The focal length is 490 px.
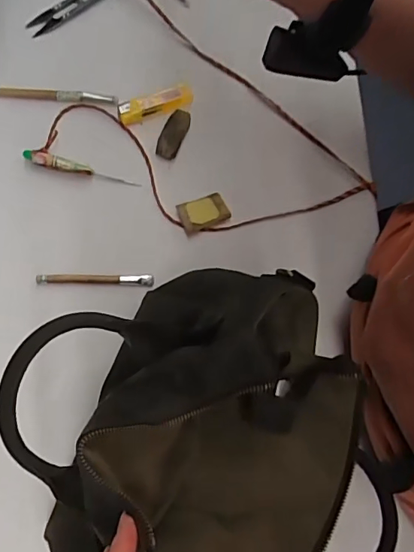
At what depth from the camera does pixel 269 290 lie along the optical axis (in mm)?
343

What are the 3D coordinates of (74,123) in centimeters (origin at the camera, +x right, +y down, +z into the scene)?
(-13.4, -15.2, 50.0)

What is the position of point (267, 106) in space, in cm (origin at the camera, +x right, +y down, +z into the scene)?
(6.0, -17.5, 54.0)

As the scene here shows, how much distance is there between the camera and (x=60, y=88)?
1.686ft

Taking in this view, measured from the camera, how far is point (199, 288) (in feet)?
1.322

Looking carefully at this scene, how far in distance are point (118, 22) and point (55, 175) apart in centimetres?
18.2

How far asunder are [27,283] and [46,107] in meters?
0.186

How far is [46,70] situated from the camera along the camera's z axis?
0.515 m

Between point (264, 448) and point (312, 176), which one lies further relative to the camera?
point (312, 176)

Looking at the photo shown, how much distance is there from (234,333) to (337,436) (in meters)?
0.103

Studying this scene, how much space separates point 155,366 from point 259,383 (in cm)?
7.1

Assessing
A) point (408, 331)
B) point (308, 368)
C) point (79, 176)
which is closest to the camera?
point (408, 331)

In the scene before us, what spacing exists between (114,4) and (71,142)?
17.0 centimetres

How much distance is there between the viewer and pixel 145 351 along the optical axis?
34.0 centimetres

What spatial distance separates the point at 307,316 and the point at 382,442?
0.497 feet

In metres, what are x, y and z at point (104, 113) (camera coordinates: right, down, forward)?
(-0.106, -0.166, 0.514)

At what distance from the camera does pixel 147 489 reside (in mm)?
332

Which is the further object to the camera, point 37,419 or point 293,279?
point 37,419

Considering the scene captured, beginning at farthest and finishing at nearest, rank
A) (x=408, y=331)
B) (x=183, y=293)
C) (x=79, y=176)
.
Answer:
(x=79, y=176), (x=183, y=293), (x=408, y=331)

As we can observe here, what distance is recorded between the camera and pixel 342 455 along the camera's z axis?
13.48 inches

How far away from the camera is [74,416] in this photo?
451 millimetres

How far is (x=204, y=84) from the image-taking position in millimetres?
536

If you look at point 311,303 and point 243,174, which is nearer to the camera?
point 311,303
